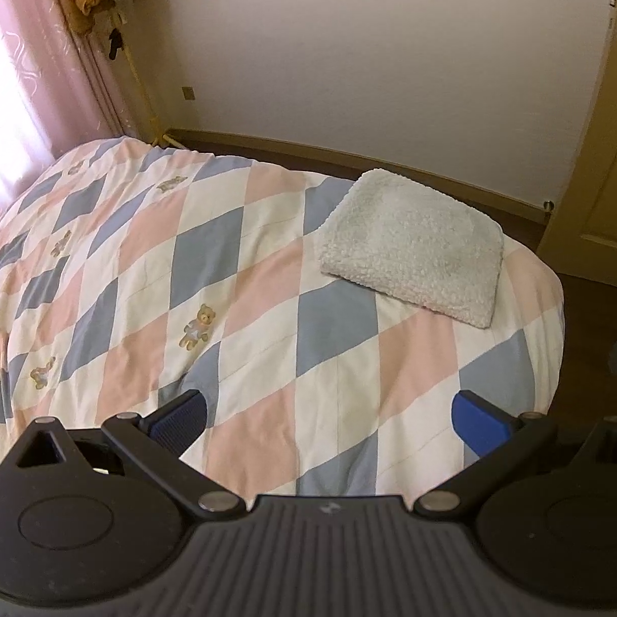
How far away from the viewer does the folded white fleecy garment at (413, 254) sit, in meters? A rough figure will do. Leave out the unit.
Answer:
0.56
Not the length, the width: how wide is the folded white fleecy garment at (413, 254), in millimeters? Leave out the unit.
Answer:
292
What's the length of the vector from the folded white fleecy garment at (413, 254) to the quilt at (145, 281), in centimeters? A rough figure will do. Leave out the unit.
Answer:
46
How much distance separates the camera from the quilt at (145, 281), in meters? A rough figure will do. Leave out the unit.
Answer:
0.62
